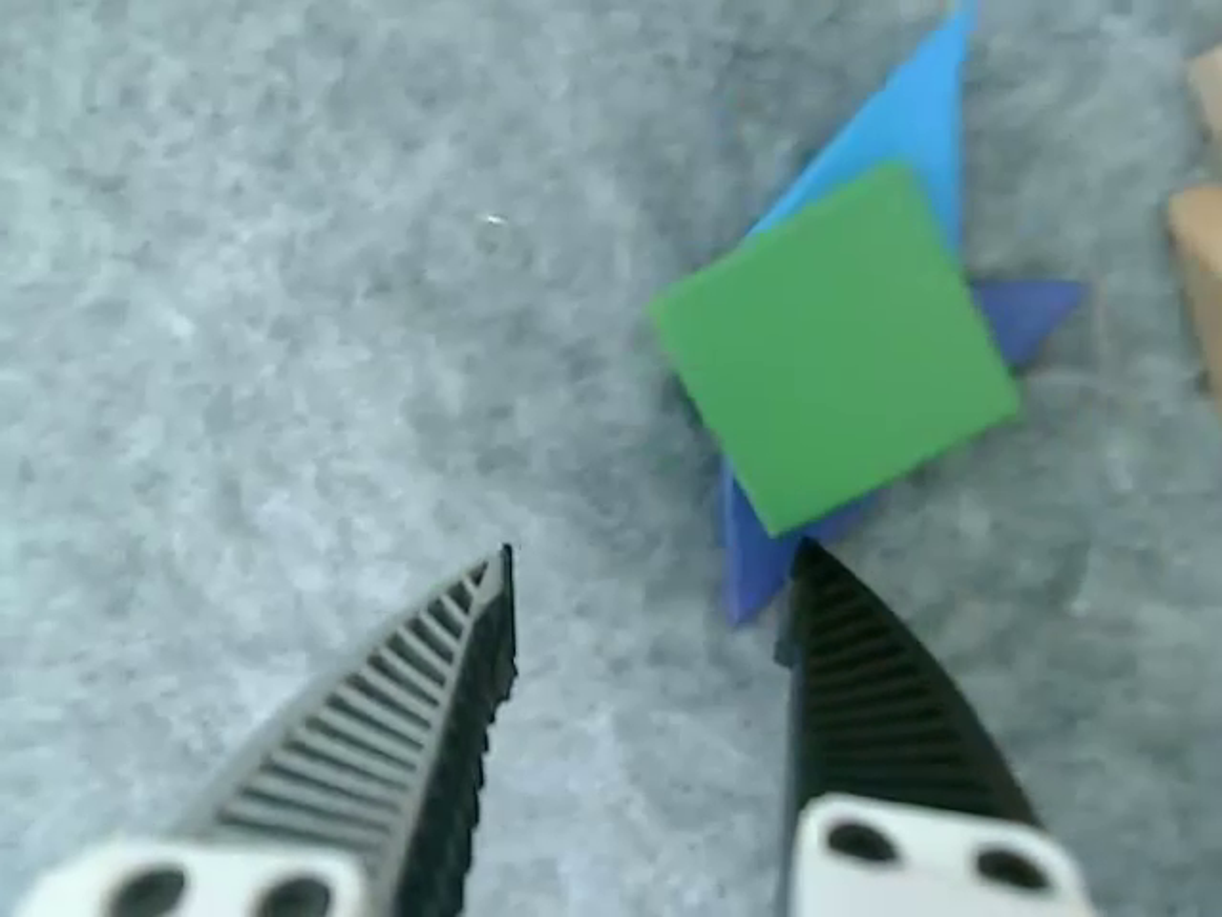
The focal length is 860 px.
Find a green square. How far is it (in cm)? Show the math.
Location: (833, 352)
Opposite edges: (771, 230), (902, 472)
Size in the image = √((902 − 771)² + (472 − 230)²) = 275 px
Physical size ≈ 3.3 cm
Depth = focal length × physical size ÷ size in the image = 860 × 3.3 ÷ 275 = 10.3 cm
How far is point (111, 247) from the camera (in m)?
0.139
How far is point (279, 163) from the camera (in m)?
0.133
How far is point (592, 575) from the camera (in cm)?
13.5
